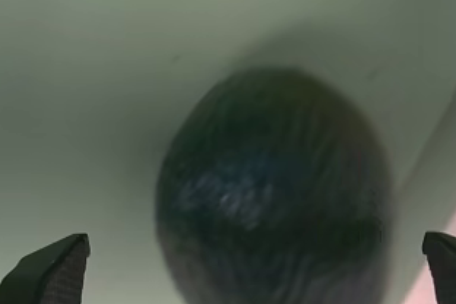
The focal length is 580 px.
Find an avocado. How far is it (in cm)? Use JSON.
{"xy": [275, 228], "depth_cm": 12.6}
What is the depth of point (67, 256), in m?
0.113
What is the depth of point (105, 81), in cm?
14.5
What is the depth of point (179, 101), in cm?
14.9
